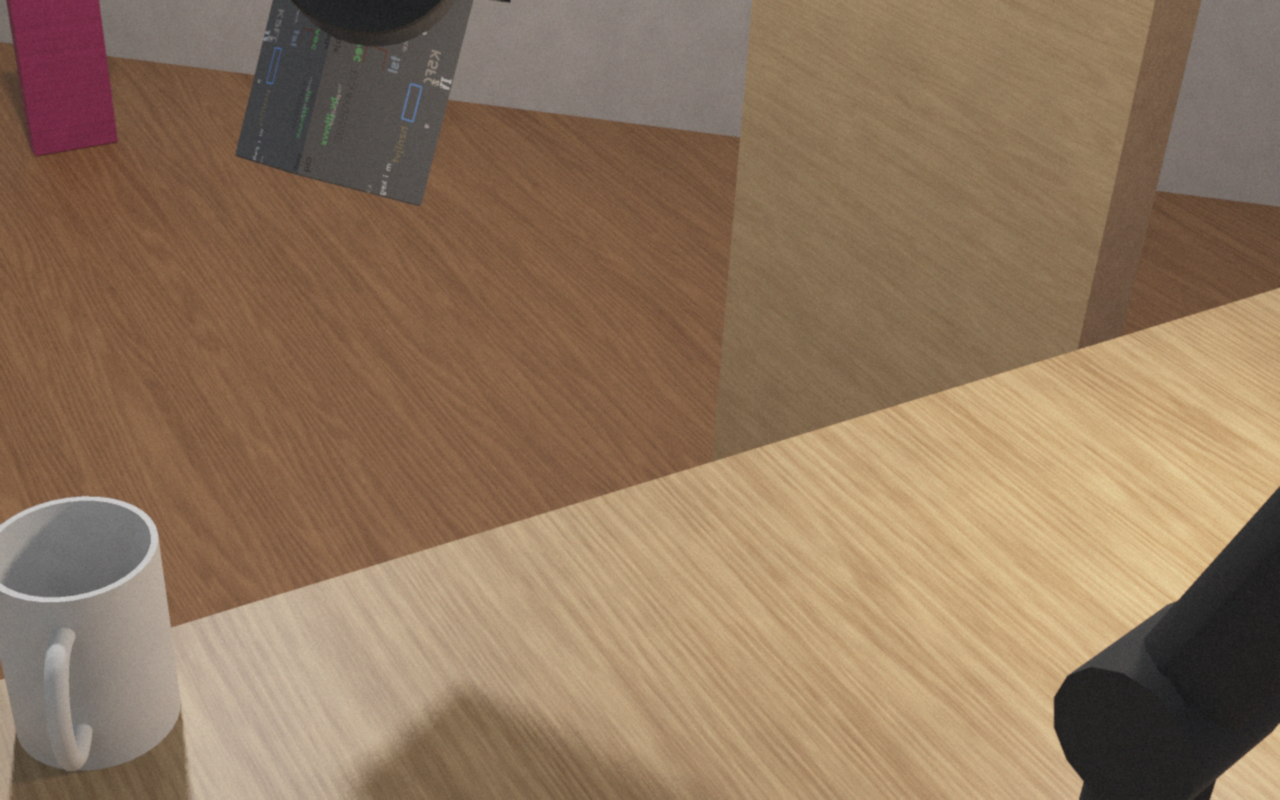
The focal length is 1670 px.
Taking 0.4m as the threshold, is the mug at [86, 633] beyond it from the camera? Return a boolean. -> true
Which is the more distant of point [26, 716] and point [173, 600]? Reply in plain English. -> Point [173, 600] is farther.
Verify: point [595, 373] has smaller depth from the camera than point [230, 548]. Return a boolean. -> false
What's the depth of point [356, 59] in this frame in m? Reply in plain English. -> Around 0.78m.
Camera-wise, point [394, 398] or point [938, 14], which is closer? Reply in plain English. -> I'd say point [938, 14].
